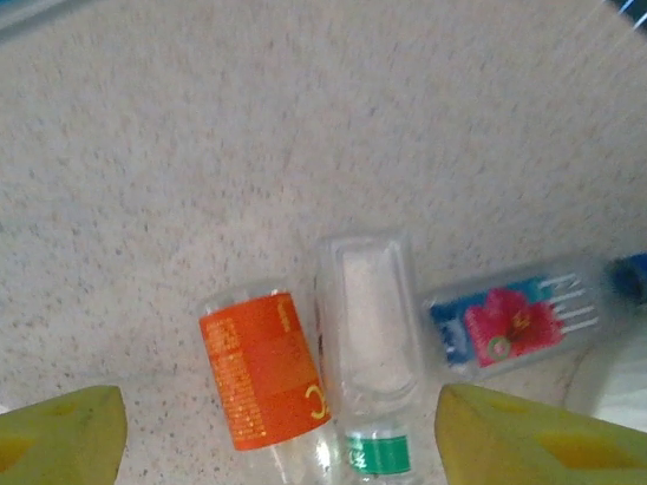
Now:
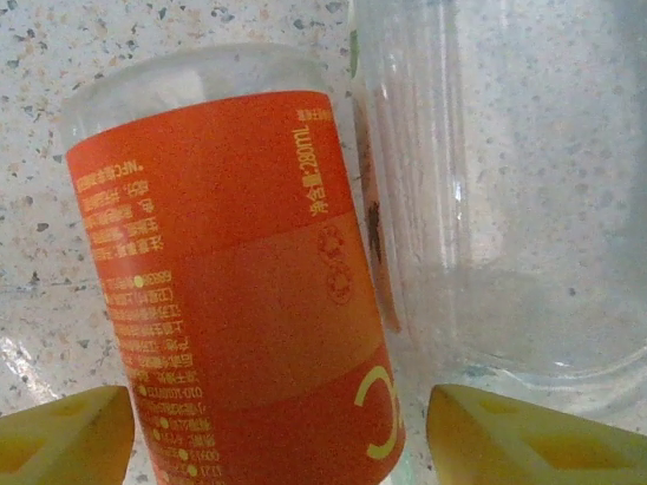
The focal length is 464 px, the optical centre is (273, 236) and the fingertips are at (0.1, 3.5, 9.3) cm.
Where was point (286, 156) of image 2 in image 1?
[275, 314]
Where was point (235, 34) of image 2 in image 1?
[267, 271]
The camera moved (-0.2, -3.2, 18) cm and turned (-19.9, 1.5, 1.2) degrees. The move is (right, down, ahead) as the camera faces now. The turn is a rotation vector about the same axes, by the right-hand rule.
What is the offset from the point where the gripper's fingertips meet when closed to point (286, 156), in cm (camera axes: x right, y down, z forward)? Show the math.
In image 1: (275, 314)
Lens distortion: too large to triangulate
Estimated depth: about 8.2 cm
Right of the camera = (x - centre x) * depth / focal length = (286 - 273) * 8.2 / 464 = 0.2 cm
Down from the camera = (y - centre y) * depth / focal length = (156 - 236) * 8.2 / 464 = -1.4 cm
Offset = (right, down, depth) - fingertips = (0.2, -1.4, 8.2) - (0.1, 3.5, 9.3) = (0.1, -4.9, -1.1) cm
Would the fingertips close on that exact spot? no
